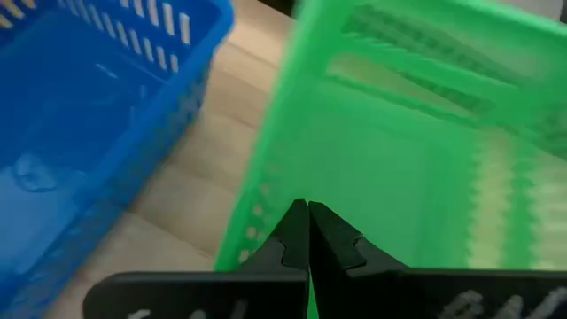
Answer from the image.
Estimate depth: the green basket at (399, 133).
(A) 5.9 cm (B) 38.7 cm (C) 11.1 cm (D) 20.7 cm
Answer: (D) 20.7 cm
What's the camera's distance to the point at (151, 111)?
(A) 11.6 cm (B) 6.2 cm
Answer: (A) 11.6 cm
Checking: how far is the point at (155, 190) from my camera right now?
(A) 17.5 cm (B) 4.0 cm (C) 10.7 cm (D) 6.5 cm
Answer: (A) 17.5 cm
How far does the point at (445, 120) lie from the point of view of this shot?
(A) 21.4 cm (B) 10.7 cm (C) 5.4 cm (D) 2.7 cm
Answer: (A) 21.4 cm
What's the z-distance of the point at (182, 294) from the camera?
(A) 12.1 cm (B) 6.6 cm (C) 3.5 cm
Answer: (C) 3.5 cm
how far away is the point at (400, 113) from the camera in this shot
(A) 21.1 cm (B) 8.0 cm (C) 13.0 cm
Answer: (A) 21.1 cm
what is distance of the point at (263, 24) to the camera
(A) 45.0 cm (B) 21.9 cm
Answer: (B) 21.9 cm
Could you work out the distance between the point at (155, 190) and the green basket at (399, 133)?
(A) 16.9 cm (B) 33.2 cm
Answer: (A) 16.9 cm
